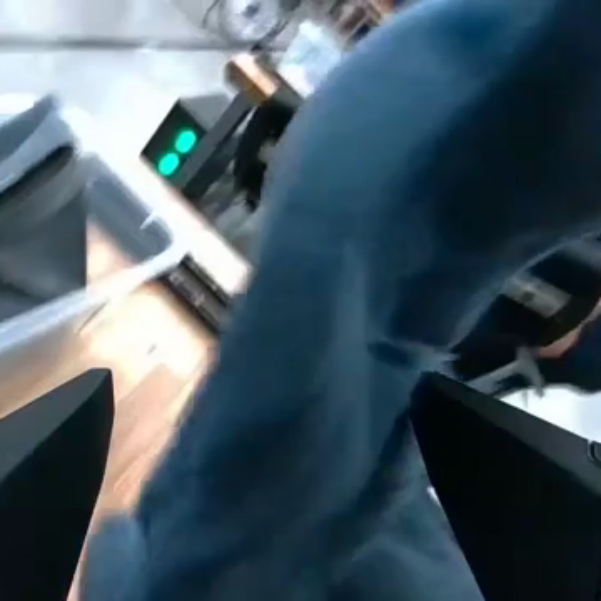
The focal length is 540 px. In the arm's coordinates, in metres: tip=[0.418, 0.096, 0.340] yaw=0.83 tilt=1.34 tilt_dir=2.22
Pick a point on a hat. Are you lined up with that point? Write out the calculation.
Hat: at (254, 484)
Spot straight below the gripper: (273, 399)
Error right in the picture ~ -0.007 m
Error up in the picture ~ -0.023 m
Picture right, in the arm's axes = (cos(yaw), sin(yaw)) = (cos(0.83), sin(0.83)) = (0.675, 0.738)
Picture up, in the arm's axes = (-sin(yaw), cos(yaw)) = (-0.738, 0.675)
Move = error right * picture right + error up * picture up = -0.007 * (0.675, 0.738) + (-0.023) * (-0.738, 0.675) = (0.012, -0.021) m
New position = tip + move = (0.418, 0.096) + (0.012, -0.021) = (0.430, 0.075) m
Length of the move = sqrt(0.012**2 + (-0.021)**2) = 0.024 m
Lined up (within 0.02 m)? 0.024 >= 0.02, so no
